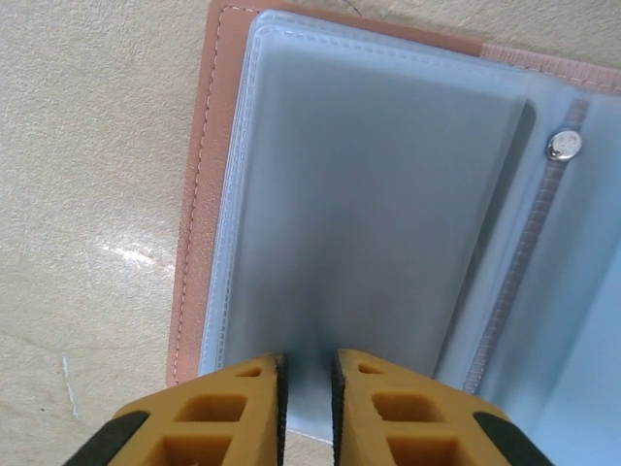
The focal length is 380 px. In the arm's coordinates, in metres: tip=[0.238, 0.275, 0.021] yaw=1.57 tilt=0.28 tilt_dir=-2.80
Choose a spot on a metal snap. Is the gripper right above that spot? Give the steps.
Metal snap: pixel (564, 146)
Going straight down, the gripper lands at: (312, 360)
Offset right in the picture ≈ 0.055 m
Offset up in the picture ≈ 0.053 m
Picture right, in the arm's axes = (cos(yaw), sin(yaw)) = (cos(1.57), sin(1.57)) = (0.001, 1.000)
Picture up, in the arm's axes = (-sin(yaw), cos(yaw)) = (-1.000, 0.001)
Move = offset right × picture right + offset up × picture up = 0.055 × (0.001, 1.000) + 0.053 × (-1.000, 0.001) = (-0.053, 0.055) m
Goal = tip + move = (0.238, 0.275) + (-0.053, 0.055) = (0.185, 0.330) m
Length of the move = √((-0.053)² + 0.055²) = 0.076 m
Lined up (within 0.02 m)? 0.076 ≥ 0.02, so no
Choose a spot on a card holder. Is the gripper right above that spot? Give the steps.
Card holder: pixel (198, 189)
Going straight down, the gripper lands at: (312, 360)
Offset right in the picture ≈ -0.030 m
Offset up in the picture ≈ 0.043 m
Picture right, in the arm's axes = (cos(yaw), sin(yaw)) = (cos(1.57), sin(1.57)) = (0.001, 1.000)
Picture up, in the arm's axes = (-sin(yaw), cos(yaw)) = (-1.000, 0.001)
Move = offset right × picture right + offset up × picture up = -0.030 × (0.001, 1.000) + 0.043 × (-1.000, 0.001) = (-0.043, -0.030) m
Goal = tip + move = (0.238, 0.275) + (-0.043, -0.030) = (0.195, 0.245) m
Length of the move = √((-0.043)² + (-0.030)²) = 0.052 m
Lined up (within 0.02 m)? 0.052 ≥ 0.02, so no
